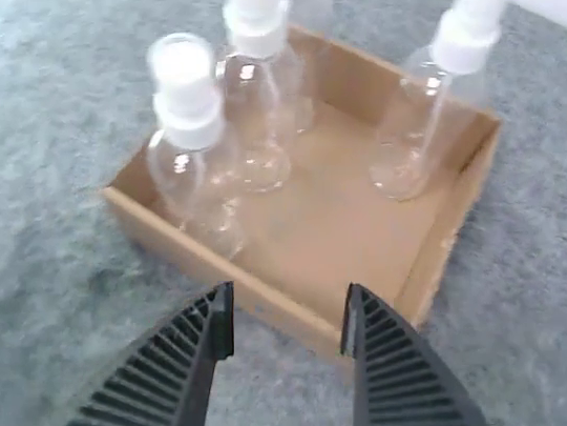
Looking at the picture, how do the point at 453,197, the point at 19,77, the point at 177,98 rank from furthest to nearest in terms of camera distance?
1. the point at 19,77
2. the point at 453,197
3. the point at 177,98

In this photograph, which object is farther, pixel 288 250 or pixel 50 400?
pixel 288 250

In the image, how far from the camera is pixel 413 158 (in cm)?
26.6

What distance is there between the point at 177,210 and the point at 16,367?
119mm

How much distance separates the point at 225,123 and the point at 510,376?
0.203m

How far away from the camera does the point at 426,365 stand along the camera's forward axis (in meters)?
0.099

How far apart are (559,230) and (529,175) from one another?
0.041 m

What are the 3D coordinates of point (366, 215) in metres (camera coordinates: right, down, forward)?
(0.052, 0.001, 0.293)

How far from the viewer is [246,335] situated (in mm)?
257

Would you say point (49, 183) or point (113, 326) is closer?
point (113, 326)

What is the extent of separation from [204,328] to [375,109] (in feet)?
0.764

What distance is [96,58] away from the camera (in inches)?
13.16

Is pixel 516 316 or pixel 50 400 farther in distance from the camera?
pixel 516 316

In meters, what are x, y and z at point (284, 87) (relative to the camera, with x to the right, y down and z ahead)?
(0.000, -0.059, 0.223)

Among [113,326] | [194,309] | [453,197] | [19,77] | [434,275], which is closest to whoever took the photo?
[194,309]

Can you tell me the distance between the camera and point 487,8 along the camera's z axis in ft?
0.602

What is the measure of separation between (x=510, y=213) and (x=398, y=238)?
0.077 meters

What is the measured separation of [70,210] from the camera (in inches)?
11.06

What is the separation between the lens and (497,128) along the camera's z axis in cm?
26.4

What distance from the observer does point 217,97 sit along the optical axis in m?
0.165

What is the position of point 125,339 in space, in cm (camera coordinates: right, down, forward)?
(-8.4, 6.7, 25.0)

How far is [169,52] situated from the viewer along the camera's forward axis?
5.67 inches
